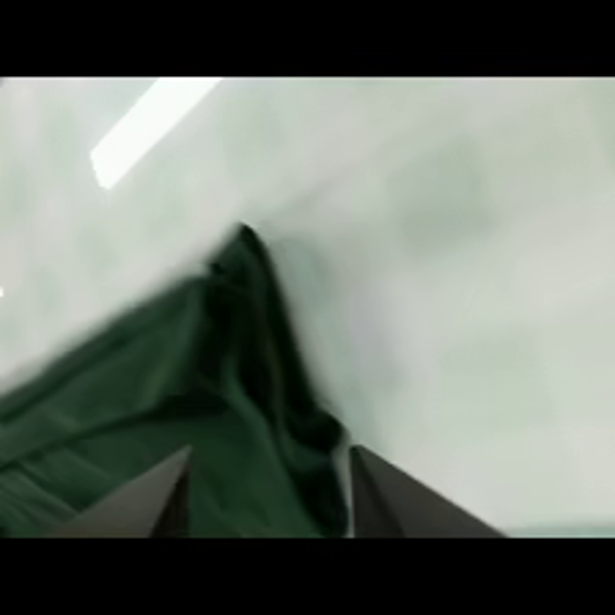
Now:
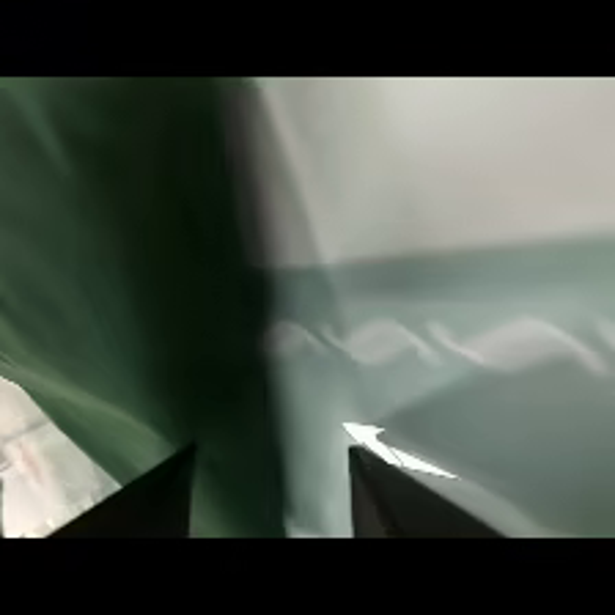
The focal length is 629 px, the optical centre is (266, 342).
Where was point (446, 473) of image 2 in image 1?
out of view
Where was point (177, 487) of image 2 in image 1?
on the gripper
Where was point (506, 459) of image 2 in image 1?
out of view
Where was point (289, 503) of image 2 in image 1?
out of view
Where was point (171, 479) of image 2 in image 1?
on the gripper
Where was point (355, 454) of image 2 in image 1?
on the gripper
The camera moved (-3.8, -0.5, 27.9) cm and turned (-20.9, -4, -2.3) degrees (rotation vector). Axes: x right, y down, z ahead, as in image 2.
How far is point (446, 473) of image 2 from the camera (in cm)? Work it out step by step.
Same point in image 1: out of view, so can't triangulate
Depth ≈ 15.2 cm
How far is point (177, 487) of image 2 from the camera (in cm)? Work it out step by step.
Same point in image 1: it moves with the camera, so can't triangulate
Depth ≈ 16.7 cm
